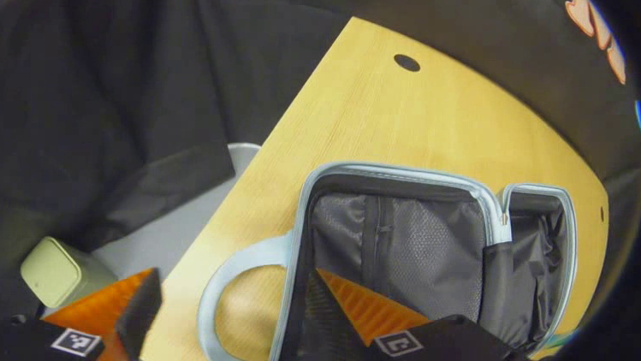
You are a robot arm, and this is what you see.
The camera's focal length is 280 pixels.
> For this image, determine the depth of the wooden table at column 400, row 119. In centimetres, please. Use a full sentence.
The z-distance from the camera to the wooden table at column 400, row 119 is 37.1 centimetres.
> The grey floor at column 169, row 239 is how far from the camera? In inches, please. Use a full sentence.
The distance between the lens and the grey floor at column 169, row 239 is 32.3 inches.
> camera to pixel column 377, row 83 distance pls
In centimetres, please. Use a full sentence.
Pixel column 377, row 83 is at a depth of 40.0 centimetres.
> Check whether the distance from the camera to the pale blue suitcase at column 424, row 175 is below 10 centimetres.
No
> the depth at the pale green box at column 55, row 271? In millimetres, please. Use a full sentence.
The pale green box at column 55, row 271 appears at a camera distance of 434 millimetres.
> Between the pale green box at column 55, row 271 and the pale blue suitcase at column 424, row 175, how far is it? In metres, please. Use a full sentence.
The distance from the pale blue suitcase at column 424, row 175 to the pale green box at column 55, row 271 is 0.853 metres.
